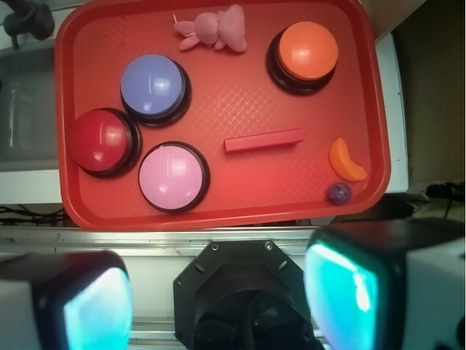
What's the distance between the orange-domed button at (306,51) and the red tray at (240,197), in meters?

Roughly 0.186 meters in a straight line.

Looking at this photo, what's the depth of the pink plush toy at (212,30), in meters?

Roughly 0.275 meters.

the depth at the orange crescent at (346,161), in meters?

0.290 meters, roughly.

